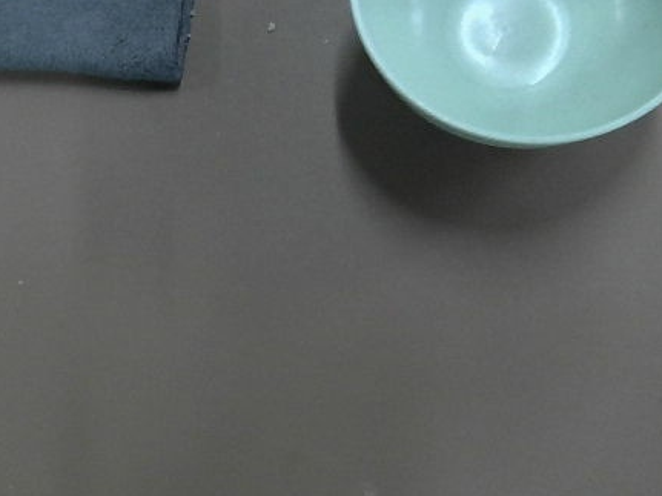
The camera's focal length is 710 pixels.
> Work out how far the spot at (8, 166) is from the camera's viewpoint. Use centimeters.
32.9 centimeters.
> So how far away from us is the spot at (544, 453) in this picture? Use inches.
11.7 inches.
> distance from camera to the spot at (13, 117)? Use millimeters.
332 millimeters.
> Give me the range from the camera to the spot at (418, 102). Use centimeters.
25.9 centimeters.
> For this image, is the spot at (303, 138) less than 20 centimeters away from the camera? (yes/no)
No.
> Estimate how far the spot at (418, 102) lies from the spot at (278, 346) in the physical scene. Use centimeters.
12.2 centimeters.
